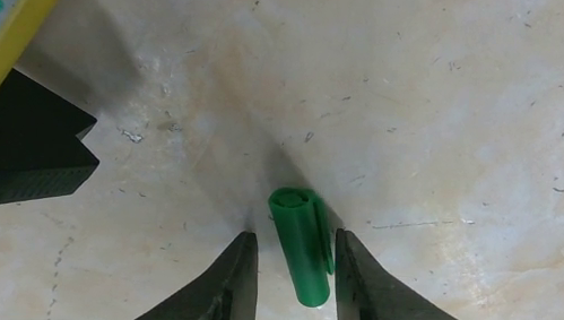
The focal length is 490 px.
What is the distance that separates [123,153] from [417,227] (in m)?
0.090

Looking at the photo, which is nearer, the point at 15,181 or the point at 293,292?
the point at 15,181

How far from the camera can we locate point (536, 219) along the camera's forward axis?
148 mm

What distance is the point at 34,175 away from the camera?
101 millimetres

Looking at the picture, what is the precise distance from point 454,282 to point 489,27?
3.40 inches

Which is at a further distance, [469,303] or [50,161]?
[469,303]

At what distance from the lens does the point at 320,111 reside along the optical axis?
129mm

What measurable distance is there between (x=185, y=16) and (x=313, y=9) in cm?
3.0

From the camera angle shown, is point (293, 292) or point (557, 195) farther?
point (293, 292)

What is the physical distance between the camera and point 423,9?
115 millimetres

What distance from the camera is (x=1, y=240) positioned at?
15.1 centimetres

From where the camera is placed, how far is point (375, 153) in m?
0.135

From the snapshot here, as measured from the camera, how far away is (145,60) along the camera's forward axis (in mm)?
122

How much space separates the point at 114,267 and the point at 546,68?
0.139 meters

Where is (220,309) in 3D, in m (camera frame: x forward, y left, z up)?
(0.086, 0.011, -0.026)

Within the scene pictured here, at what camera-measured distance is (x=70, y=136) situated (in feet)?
0.366

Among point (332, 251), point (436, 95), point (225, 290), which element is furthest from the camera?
point (332, 251)

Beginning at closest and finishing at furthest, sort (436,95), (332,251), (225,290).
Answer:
(225,290) < (436,95) < (332,251)

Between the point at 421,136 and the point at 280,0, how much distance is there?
0.052 meters

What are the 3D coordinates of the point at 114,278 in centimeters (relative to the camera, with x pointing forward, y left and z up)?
(16.0, 5.5, -3.9)

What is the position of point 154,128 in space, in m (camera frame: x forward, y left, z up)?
(0.131, 0.034, 0.008)

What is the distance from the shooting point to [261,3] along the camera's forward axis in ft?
0.376

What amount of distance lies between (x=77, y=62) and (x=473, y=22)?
97 millimetres
